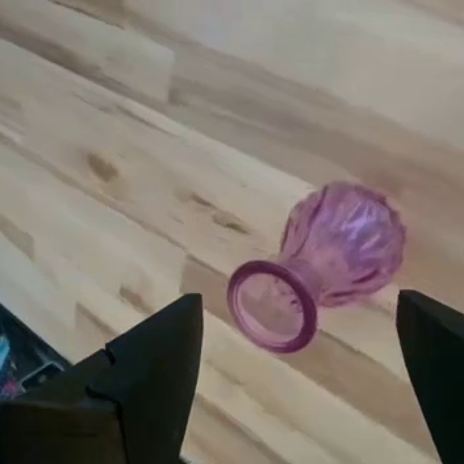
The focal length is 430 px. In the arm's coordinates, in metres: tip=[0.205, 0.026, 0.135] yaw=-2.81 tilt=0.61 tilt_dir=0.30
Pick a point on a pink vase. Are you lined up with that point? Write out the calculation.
Pink vase: pixel (338, 262)
Where the gripper would land if lowered straight down: (441, 197)
Gap right in the image ≈ -0.021 m
Gap up in the image ≈ -0.016 m
Image right, in the arm's axes = (cos(yaw), sin(yaw)) = (cos(-2.81), sin(-2.81)) = (-0.946, -0.326)
Image up, in the arm's axes = (-sin(yaw), cos(yaw)) = (0.326, -0.946)
Move = gap right × image right + gap up × image up = -0.021 × (-0.946, -0.326) + (-0.016) × (0.326, -0.946) = (0.015, 0.022) m
New position = tip + move = (0.205, 0.026) + (0.015, 0.022) = (0.220, 0.048) m
Distance to move = √(0.015² + 0.022²) = 0.027 m
Lined up (within 0.02 m)? 0.027 ≥ 0.02, so no
